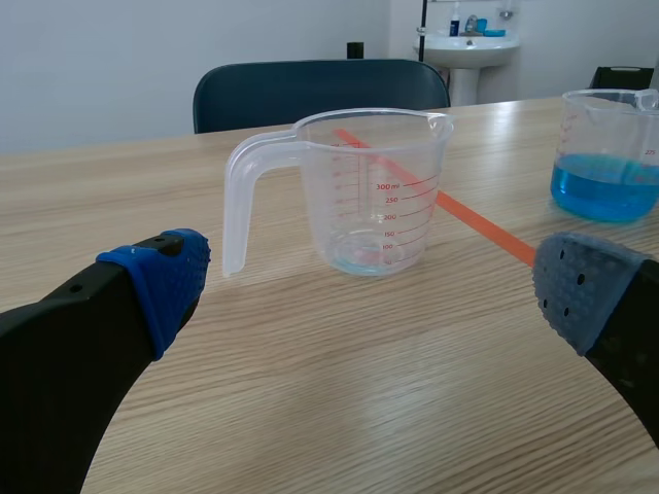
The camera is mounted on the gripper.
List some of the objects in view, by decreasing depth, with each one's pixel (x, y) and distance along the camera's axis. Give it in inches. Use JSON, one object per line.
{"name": "metal faucet", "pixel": [471, 24], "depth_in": 84.0}
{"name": "soap bottle", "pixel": [455, 21], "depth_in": 83.3}
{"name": "white pedestal sink", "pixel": [464, 57], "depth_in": 82.6}
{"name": "black chair", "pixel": [634, 78], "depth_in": 75.5}
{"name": "dark blue chair", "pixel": [239, 96], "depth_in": 25.2}
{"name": "clear plastic measuring cup", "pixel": [607, 168], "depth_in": 11.5}
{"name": "clear plastic measuring cup", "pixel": [370, 177], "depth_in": 8.2}

